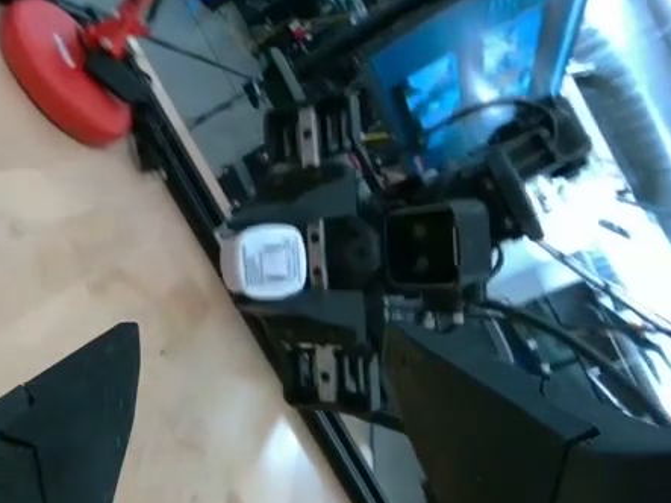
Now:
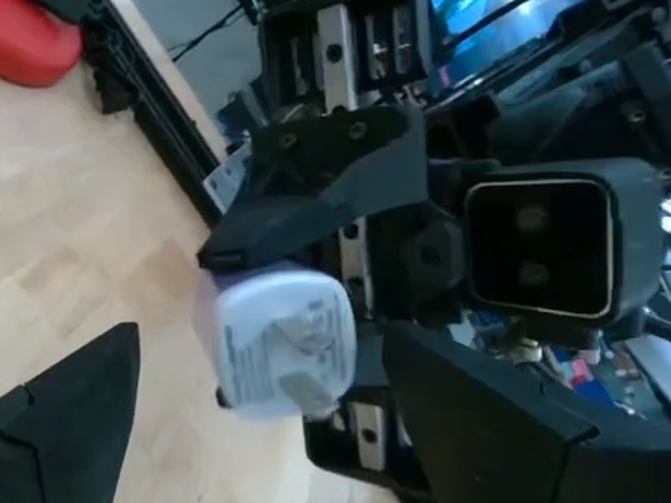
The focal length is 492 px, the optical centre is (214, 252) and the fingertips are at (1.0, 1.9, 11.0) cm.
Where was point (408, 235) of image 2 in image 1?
[348, 242]
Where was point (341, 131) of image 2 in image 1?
[307, 174]
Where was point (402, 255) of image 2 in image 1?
[345, 254]
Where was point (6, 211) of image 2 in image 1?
[81, 236]
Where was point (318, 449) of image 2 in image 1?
[293, 395]
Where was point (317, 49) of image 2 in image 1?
[298, 132]
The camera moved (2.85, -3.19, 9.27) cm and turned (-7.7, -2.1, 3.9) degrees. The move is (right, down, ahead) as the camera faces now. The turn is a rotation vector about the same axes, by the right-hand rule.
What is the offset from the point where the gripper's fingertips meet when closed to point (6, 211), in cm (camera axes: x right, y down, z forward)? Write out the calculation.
Same point in image 1: (81, 236)
Lens distortion: small
With the camera's turn undone = (81, 236) rotated by (7.7, 2.1, -3.9) degrees = (96, 178)
Shift in x = 96 - 6 = 90 px
Pixels from centre = 96 - 214 = -118 px
Depth = (focal length · move right - pixels from centre · move ahead) / shift = (492 · 2.85 - (-118) · 9.27) / 90 = (1402.2 - (-1093.86)) / 90 = 2496.06 / 90 = 27.7 cm
Right of the camera = (x - centre x) · depth / focal length = (6 - 214) · 27.7 / 492 = -11.7 cm
Down from the camera = (y - centre y) · depth / focal length = (211 - 252) · 27.7 / 492 = -2.3 cm
From the fingertips = (right, down, depth) - fingertips = (-11.7, -2.3, 27.7) - (1.0, 1.9, 11.0) = (-12.7, -4.2, 16.7) cm
Between the fingers? no
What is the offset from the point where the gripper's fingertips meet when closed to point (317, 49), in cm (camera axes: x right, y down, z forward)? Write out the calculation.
Same point in image 1: (298, 132)
Lens distortion: too large to triangulate
Depth by eye ≈ 17.0 cm
Right of the camera = (x - centre x) · depth / focal length = (317 - 214) · 17.0 / 492 = 3.6 cm
Down from the camera = (y - centre y) · depth / focal length = (49 - 252) · 17.0 / 492 = -7.0 cm
From the fingertips = (right, down, depth) - fingertips = (3.6, -7.0, 17.0) - (1.0, 1.9, 11.0) = (2.6, -8.9, 6.0) cm
Between the fingers? no
